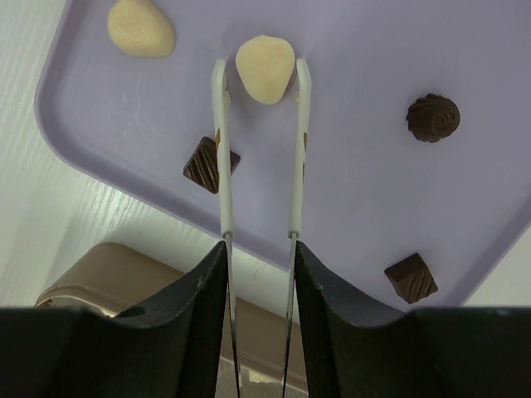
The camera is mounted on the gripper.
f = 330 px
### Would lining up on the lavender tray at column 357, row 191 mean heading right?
yes

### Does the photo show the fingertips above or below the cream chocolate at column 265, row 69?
Below.

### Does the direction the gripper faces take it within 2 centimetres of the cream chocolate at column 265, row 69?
no

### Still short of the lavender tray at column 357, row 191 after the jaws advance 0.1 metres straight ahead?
no

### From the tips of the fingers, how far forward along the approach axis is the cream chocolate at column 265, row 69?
Roughly 87 millimetres.

